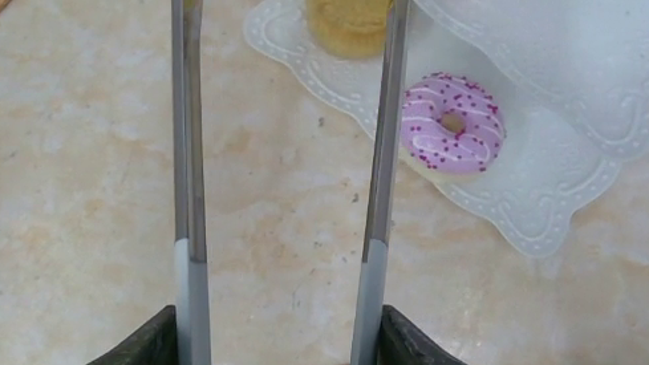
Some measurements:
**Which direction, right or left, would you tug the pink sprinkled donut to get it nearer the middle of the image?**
left

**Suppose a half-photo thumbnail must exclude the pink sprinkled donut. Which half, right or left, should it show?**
left

